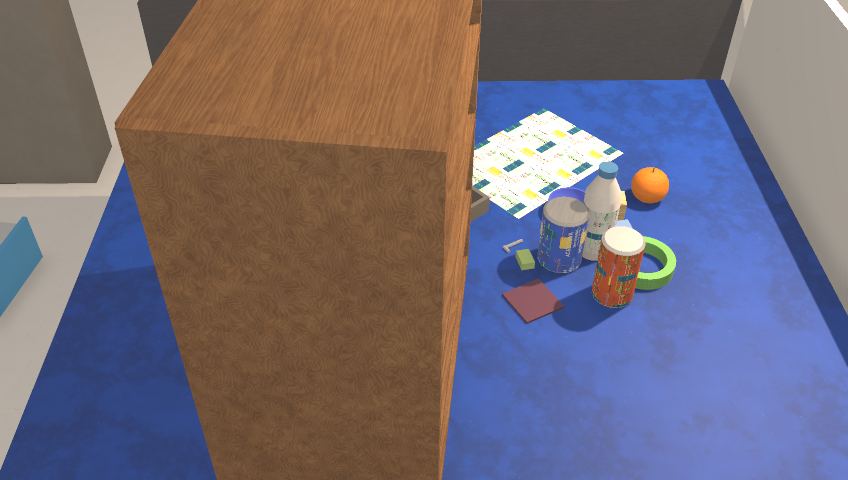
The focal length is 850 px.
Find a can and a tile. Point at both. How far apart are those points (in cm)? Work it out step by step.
Can: at (563, 234), depth ~ 135.1 cm
Tile: at (533, 301), depth ~ 135.9 cm
Difference across the image ~ 11.7 cm
Depth difference = 135.9 - 135.1 = 0.8 cm
Distance = sqrt(difference across the image**2 + depth difference**2) = sqrt(11.7**2 + 0.8**2) = 11.7 cm
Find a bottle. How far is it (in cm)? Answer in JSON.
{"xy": [601, 207], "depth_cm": 135.8}
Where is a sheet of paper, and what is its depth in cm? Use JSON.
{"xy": [535, 161], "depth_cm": 164.0}
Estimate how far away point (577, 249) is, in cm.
138.0
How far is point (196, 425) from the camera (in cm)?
118.6
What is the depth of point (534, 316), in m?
1.335
